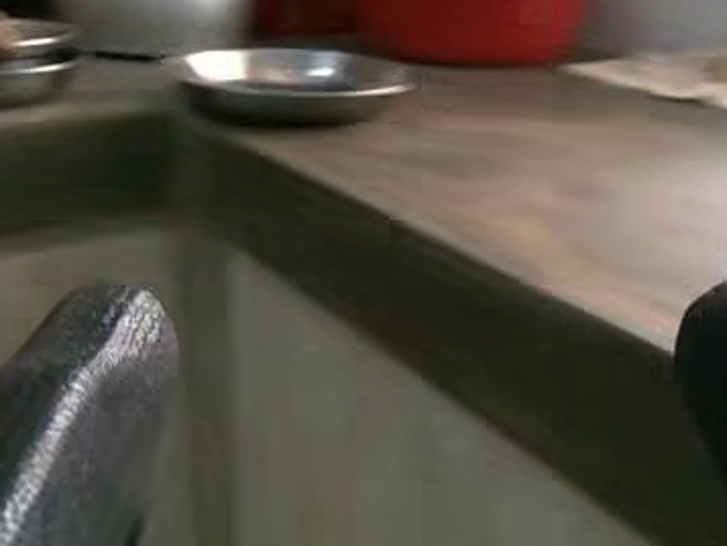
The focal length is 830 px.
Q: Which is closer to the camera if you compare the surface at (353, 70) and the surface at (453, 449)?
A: the surface at (453, 449)
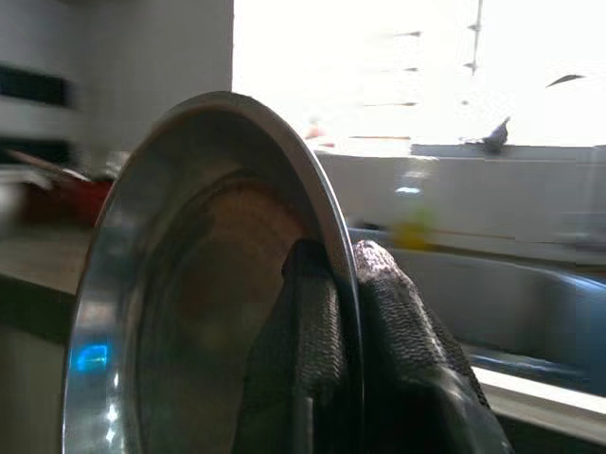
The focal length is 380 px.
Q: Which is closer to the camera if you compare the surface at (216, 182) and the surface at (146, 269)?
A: the surface at (216, 182)
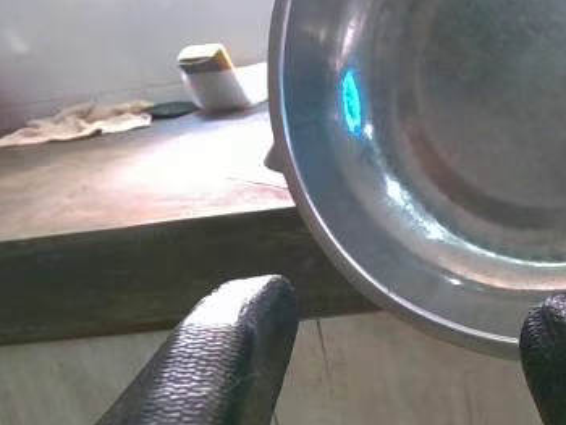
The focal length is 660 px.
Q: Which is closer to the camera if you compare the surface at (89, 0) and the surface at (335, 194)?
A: the surface at (335, 194)
